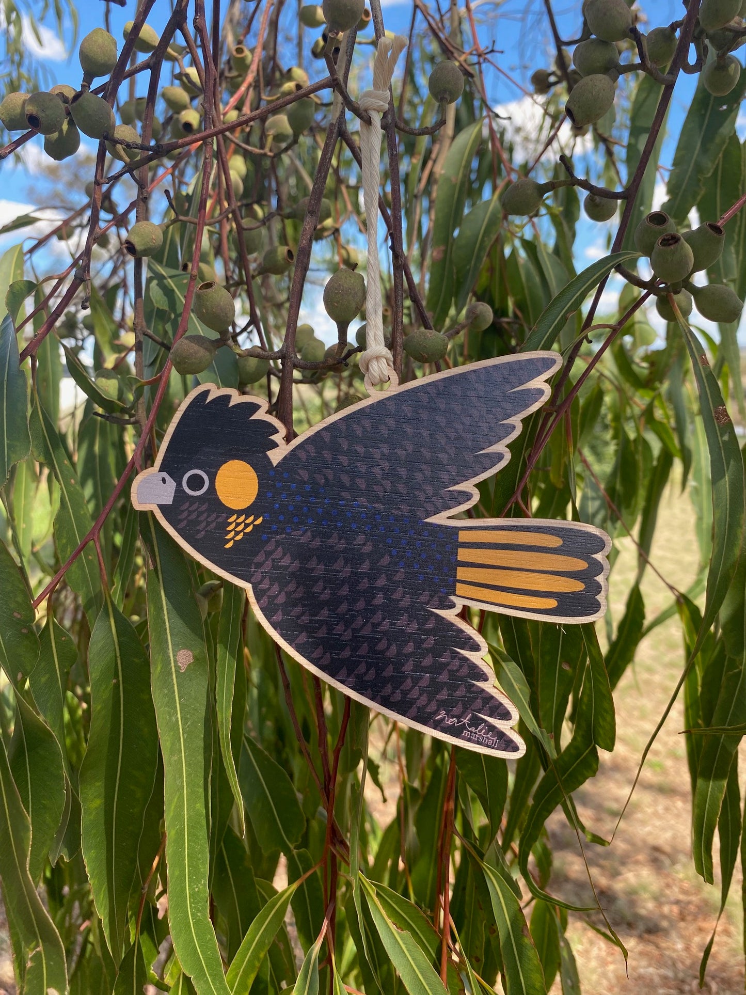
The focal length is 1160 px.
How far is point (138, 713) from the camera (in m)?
0.300
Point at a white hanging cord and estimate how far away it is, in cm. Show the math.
Position in the image: (372, 184)
Opposite edges: (369, 387), (384, 38)
Size in pixels = √((384 − 369)² + (387 − 38)²) = 349 px
Actual size ≈ 8.2 cm
Depth = focal length × actual size / size in pixels = 1160 × 8.2 / 349 = 27.3 cm
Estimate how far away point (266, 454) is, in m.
0.272
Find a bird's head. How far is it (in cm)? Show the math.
Position in the image: (214, 476)
Opposite edges: (204, 560), (222, 389)
Size in pixels = √((222 − 204)² + (560 − 389)²) = 172 px
Actual size ≈ 4.0 cm
Depth = focal length × actual size / size in pixels = 1160 × 4.0 / 172 = 27.0 cm
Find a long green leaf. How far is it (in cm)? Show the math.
Position in the image: (115, 767)
Opposite edges: (112, 603), (115, 961)
Size in pixels = √((115 − 112)² + (961 − 603)²) = 358 px
Actual size ≈ 9.1 cm
Depth = focal length × actual size / size in pixels = 1160 × 9.1 / 358 = 29.5 cm
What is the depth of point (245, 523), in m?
0.272
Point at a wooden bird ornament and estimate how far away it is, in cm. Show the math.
Position in the image: (379, 535)
Opposite edges: (164, 440), (590, 619)
Size in pixels = √((590 − 164)² + (619 − 440)²) = 462 px
Actual size ≈ 10.8 cm
Depth = focal length × actual size / size in pixels = 1160 × 10.8 / 462 = 27.1 cm
